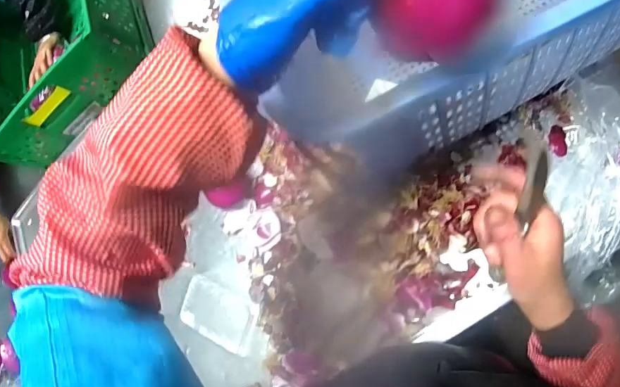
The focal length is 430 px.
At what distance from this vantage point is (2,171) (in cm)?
104.3

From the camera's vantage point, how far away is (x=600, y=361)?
0.934ft

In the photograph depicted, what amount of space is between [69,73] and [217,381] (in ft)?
1.912

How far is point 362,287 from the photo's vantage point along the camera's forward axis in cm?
54.7

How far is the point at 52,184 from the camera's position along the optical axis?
0.863ft

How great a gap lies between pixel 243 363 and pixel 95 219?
44.4 centimetres

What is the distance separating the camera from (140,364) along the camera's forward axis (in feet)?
0.757

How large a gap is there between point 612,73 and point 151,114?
611mm

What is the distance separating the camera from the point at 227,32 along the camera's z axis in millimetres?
231

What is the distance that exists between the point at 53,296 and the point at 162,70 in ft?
0.556

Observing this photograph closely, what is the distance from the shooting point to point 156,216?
272 mm

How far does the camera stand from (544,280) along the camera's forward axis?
1.010ft

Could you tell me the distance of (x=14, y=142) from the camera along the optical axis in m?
0.744

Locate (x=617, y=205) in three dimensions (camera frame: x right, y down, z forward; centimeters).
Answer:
(37.4, 1.8, 43.4)

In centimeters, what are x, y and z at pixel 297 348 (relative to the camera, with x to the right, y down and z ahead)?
(-2.2, 22.4, 60.0)

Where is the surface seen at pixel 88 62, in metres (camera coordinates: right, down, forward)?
(-0.392, -0.220, 0.659)

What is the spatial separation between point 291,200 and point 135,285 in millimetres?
339
